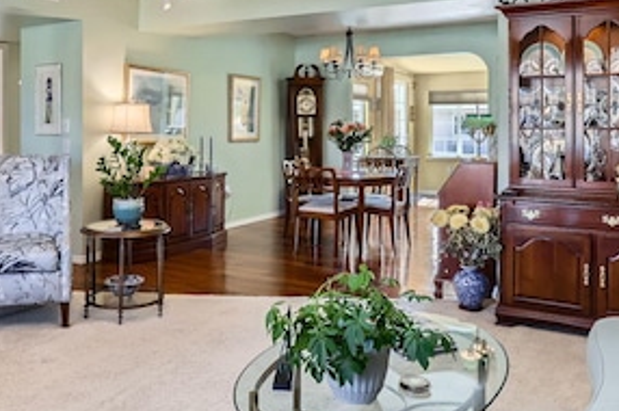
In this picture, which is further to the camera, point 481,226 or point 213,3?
point 213,3

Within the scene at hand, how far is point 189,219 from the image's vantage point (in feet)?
20.6

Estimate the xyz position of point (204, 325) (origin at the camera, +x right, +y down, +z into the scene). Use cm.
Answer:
(-66, 73, 404)

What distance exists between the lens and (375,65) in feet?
24.6

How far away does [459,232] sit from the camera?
458 centimetres

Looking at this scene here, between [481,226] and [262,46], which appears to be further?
[262,46]

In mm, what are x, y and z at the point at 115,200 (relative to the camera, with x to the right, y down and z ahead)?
(-1345, -50, 4344)

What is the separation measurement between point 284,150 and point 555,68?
193 inches

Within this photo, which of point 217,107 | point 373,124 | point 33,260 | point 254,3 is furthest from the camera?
point 373,124

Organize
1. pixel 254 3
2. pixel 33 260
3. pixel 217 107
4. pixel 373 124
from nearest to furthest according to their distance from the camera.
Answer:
1. pixel 33 260
2. pixel 254 3
3. pixel 217 107
4. pixel 373 124

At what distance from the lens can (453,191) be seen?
532 centimetres

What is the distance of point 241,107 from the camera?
7.82 m

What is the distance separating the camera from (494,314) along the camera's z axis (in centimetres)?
447

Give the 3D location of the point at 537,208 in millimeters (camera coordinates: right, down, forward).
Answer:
(1391, -4, 4089)

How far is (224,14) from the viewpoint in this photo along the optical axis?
216 inches

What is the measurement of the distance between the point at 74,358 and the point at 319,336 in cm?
202

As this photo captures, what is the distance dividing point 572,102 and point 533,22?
0.57 metres

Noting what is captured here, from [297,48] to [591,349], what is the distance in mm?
6778

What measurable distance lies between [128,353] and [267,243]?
10.9ft

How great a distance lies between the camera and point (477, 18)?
18.0 feet

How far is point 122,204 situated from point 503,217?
2.49 m

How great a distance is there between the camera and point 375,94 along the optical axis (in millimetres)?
10114

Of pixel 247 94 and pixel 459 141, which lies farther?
pixel 459 141
